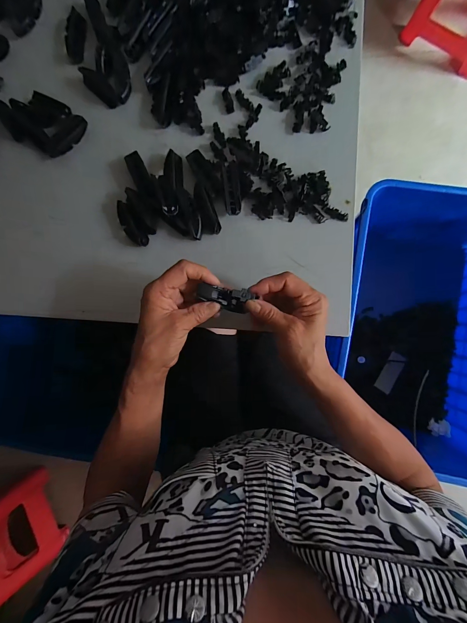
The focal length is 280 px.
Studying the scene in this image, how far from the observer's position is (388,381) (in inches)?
31.92

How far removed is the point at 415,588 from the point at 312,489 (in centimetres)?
8.0

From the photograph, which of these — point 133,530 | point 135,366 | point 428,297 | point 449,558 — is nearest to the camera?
point 449,558

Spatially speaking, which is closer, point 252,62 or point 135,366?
point 135,366

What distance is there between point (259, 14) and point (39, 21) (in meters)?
0.34

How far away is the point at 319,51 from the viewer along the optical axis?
0.38m

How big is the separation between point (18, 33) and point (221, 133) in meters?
0.36

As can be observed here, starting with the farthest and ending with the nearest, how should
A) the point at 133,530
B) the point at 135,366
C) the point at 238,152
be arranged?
the point at 238,152 > the point at 135,366 > the point at 133,530

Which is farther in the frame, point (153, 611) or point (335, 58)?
point (335, 58)

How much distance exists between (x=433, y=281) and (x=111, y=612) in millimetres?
958

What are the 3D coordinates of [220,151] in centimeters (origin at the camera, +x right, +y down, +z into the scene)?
(-1.8, -22.2, 38.8)

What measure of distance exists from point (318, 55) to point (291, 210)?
21.4 cm

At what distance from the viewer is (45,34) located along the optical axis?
0.42 m

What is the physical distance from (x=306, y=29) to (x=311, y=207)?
0.25 metres

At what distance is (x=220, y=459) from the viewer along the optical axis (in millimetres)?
267

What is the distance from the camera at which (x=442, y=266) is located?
0.79 m

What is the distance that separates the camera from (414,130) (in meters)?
0.91

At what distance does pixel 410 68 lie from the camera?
939mm

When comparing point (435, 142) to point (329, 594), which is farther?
point (435, 142)

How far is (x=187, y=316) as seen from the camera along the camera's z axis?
0.960ft

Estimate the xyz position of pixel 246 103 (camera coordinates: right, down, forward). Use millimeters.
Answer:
(18, -287, 385)

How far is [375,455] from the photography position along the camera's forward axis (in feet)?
1.05

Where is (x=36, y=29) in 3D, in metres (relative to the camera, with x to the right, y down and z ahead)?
(-0.300, -0.429, 0.425)
